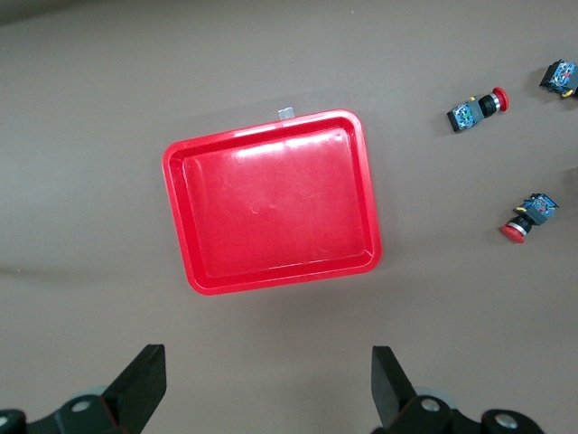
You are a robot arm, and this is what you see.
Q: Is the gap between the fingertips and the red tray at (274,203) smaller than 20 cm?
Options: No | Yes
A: No
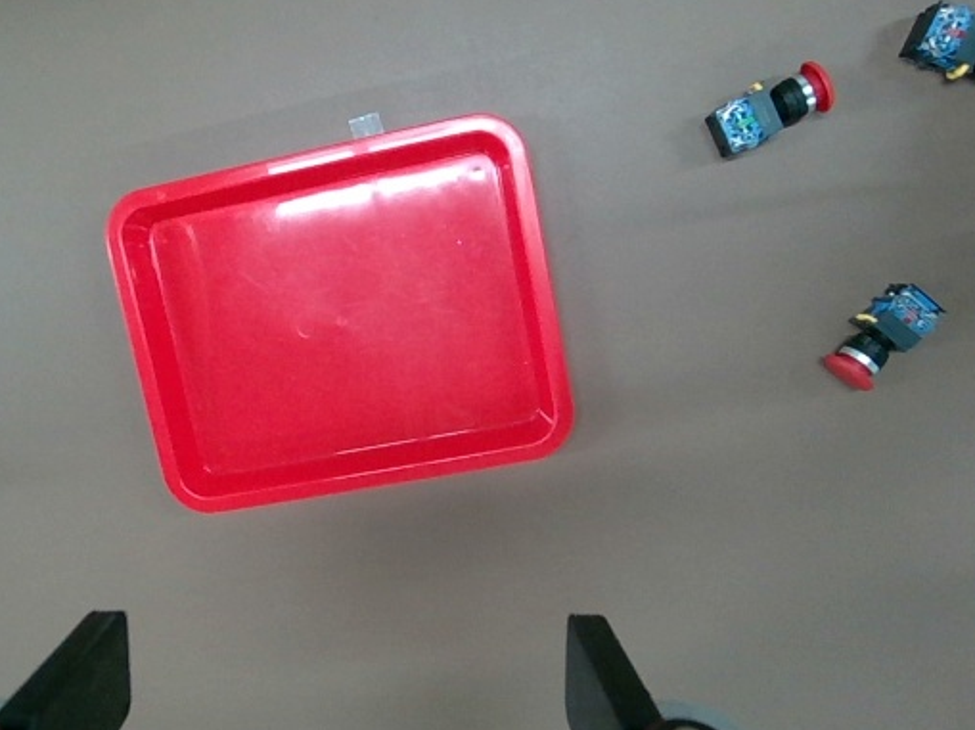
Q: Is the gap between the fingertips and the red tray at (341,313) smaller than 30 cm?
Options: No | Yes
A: No
